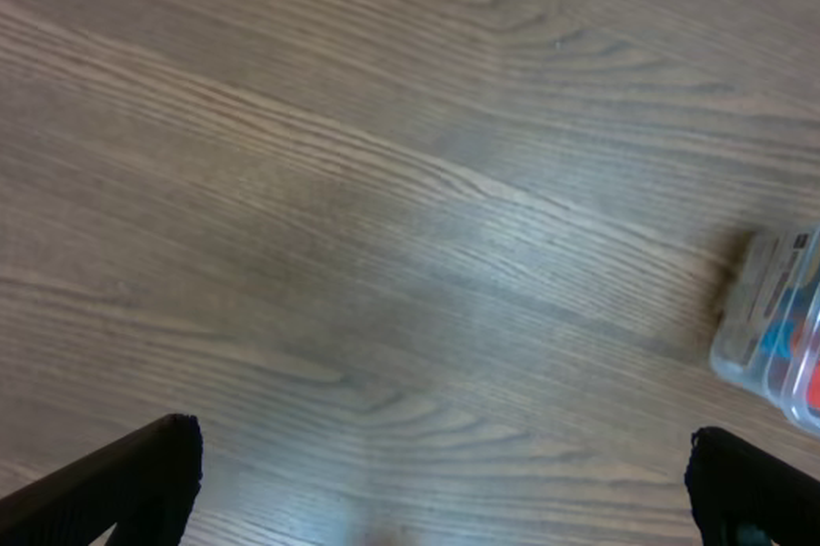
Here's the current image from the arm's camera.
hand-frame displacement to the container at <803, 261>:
Right 0.210m, then down 0.056m, then forward 0.195m
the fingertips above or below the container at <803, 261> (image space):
Below
